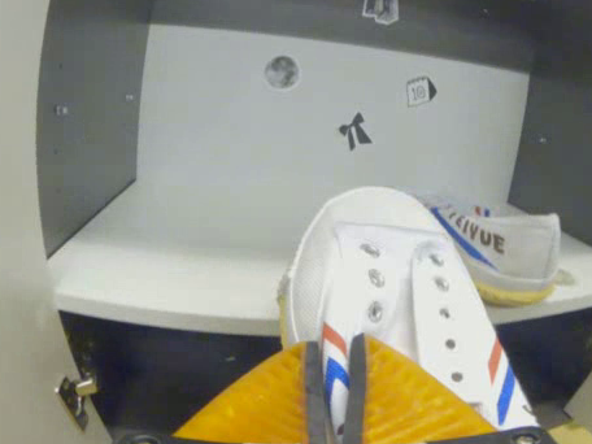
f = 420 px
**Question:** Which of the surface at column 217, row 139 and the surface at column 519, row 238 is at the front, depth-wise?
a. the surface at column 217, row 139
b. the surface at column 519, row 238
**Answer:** b

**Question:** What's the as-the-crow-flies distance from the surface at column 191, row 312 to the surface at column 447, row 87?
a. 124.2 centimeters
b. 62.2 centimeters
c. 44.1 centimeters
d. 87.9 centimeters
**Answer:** c

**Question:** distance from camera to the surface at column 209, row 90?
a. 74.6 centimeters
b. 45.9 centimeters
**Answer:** b

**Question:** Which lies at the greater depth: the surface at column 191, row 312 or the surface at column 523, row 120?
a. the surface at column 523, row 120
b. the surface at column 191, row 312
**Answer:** a

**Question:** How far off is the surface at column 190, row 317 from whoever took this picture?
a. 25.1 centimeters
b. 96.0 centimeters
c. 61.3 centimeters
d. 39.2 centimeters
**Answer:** a

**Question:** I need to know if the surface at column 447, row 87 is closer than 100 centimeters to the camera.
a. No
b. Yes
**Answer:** b

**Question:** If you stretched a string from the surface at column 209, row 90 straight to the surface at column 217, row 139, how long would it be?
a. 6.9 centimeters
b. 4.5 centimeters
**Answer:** a

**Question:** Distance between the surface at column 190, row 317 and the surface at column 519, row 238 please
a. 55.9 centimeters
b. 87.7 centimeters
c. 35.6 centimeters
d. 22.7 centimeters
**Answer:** d

